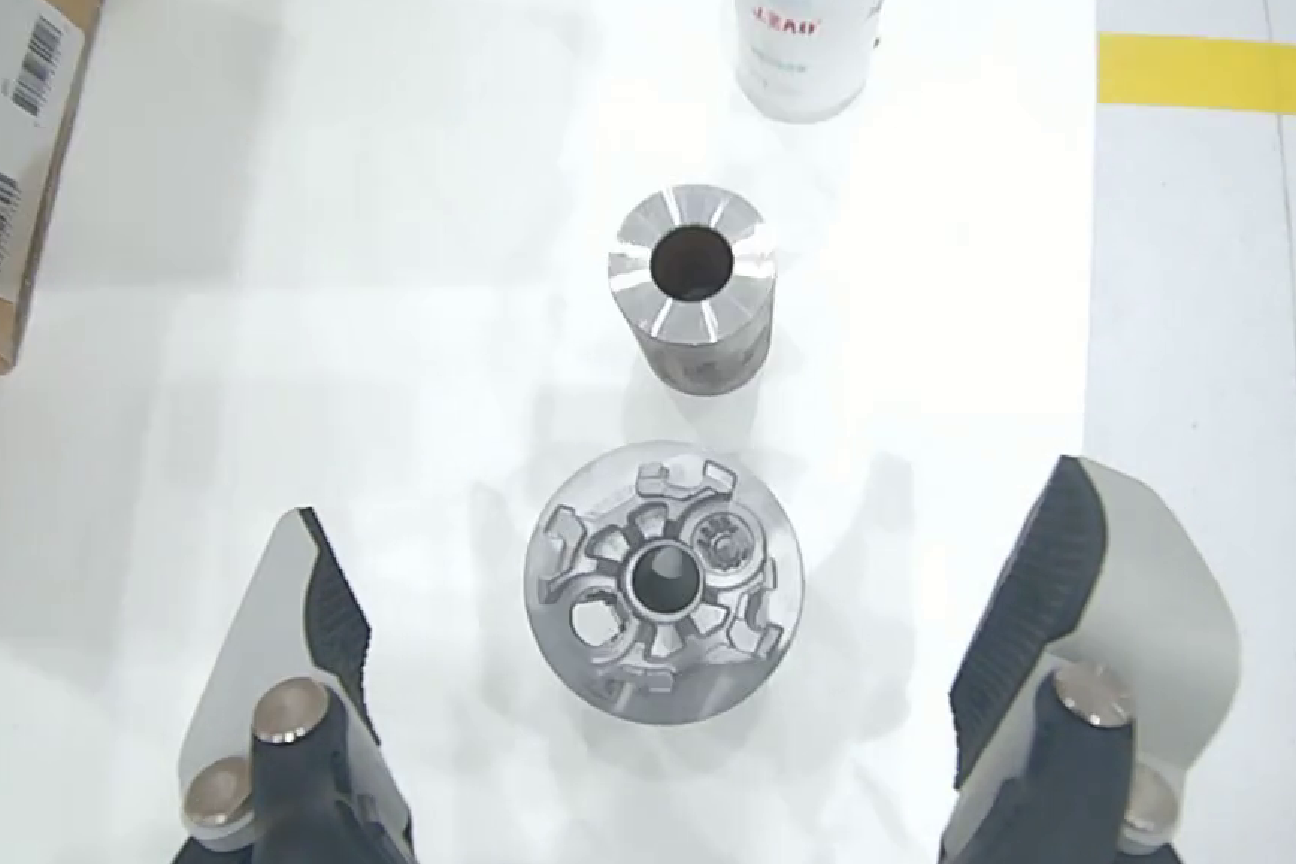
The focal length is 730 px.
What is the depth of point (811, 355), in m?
0.209
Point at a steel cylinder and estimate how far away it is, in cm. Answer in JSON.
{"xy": [692, 284], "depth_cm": 16.9}
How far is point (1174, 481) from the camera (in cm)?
78.6
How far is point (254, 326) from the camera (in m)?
0.227
